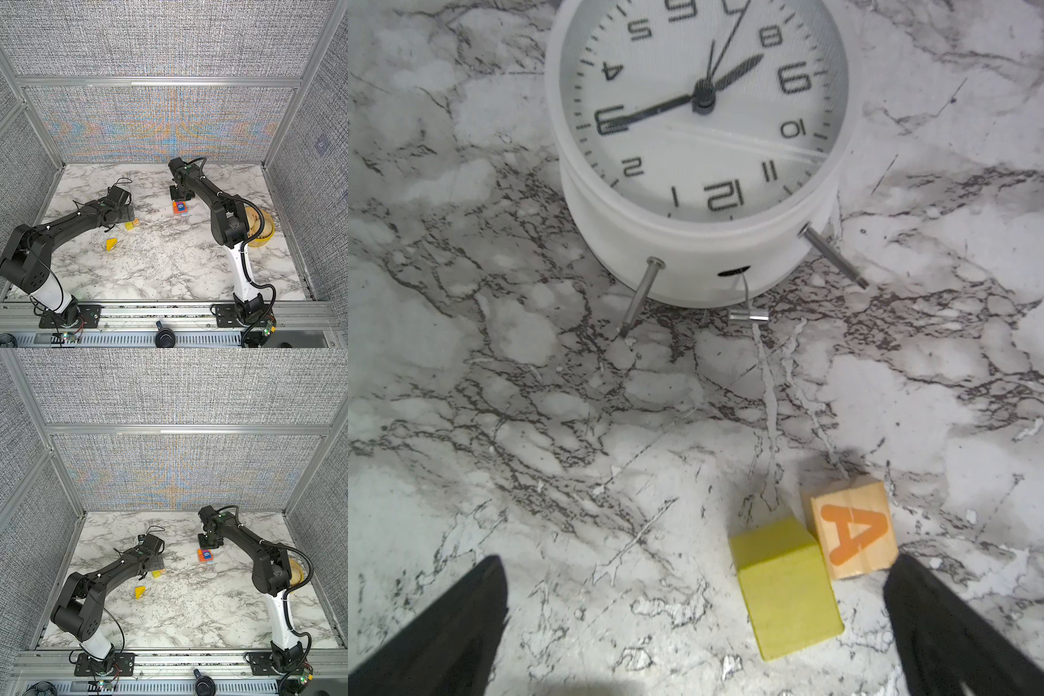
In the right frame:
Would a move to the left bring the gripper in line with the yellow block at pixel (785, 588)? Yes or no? No
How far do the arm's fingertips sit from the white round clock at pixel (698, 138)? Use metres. 0.125 m
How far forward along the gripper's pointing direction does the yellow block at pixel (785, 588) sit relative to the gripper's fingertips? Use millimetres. 24 mm
